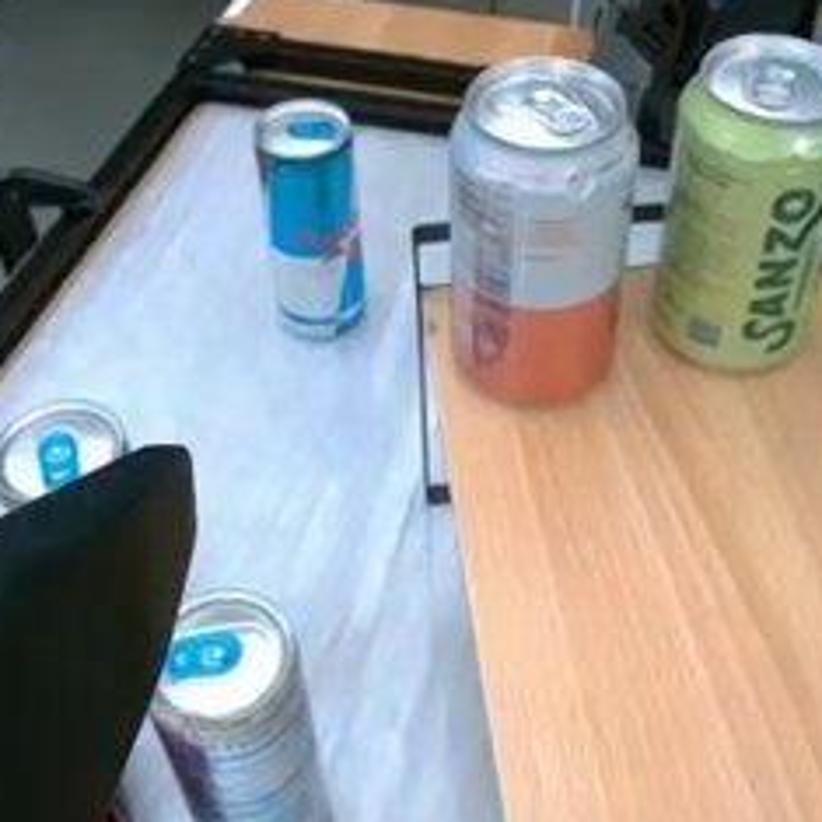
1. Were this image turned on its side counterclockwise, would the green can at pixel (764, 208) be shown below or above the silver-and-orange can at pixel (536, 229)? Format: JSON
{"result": "above"}
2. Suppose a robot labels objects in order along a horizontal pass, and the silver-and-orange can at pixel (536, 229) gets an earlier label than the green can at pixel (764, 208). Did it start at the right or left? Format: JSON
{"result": "left"}
